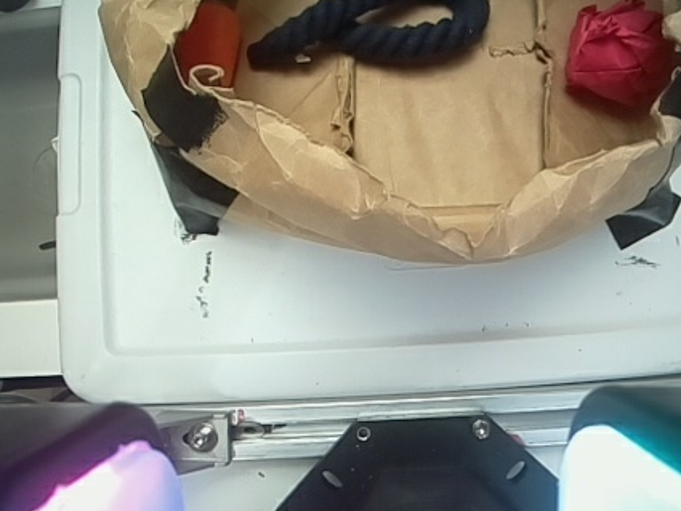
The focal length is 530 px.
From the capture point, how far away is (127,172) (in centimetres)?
29.9

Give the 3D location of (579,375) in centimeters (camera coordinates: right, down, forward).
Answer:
(12.5, 6.3, 27.3)

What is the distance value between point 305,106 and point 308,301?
0.11 metres

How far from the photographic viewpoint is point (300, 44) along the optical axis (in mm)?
269

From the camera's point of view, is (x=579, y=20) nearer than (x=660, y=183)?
No

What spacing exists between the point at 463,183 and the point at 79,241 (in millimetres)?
215

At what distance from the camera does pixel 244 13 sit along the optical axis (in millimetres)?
295

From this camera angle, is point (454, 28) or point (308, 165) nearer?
point (308, 165)

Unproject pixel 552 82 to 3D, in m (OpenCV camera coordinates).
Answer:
(0.114, -0.093, 0.278)

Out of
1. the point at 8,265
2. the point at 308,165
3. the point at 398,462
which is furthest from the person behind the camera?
the point at 8,265

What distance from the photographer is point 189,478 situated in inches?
11.34

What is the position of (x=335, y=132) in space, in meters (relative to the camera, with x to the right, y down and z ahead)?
(-0.003, -0.066, 0.282)

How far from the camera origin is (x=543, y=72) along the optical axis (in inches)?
11.11

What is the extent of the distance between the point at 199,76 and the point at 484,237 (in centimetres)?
10.5

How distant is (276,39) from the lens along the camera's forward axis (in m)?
0.27

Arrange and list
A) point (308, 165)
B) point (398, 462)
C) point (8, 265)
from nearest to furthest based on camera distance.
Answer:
point (308, 165) < point (398, 462) < point (8, 265)

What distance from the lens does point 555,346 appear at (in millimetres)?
275

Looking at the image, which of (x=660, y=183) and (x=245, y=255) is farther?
(x=245, y=255)

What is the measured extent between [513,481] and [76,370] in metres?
0.24

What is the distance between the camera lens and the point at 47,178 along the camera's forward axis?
376 mm

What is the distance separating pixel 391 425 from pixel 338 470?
0.114ft

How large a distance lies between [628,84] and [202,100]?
0.20 m

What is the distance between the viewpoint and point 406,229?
160mm
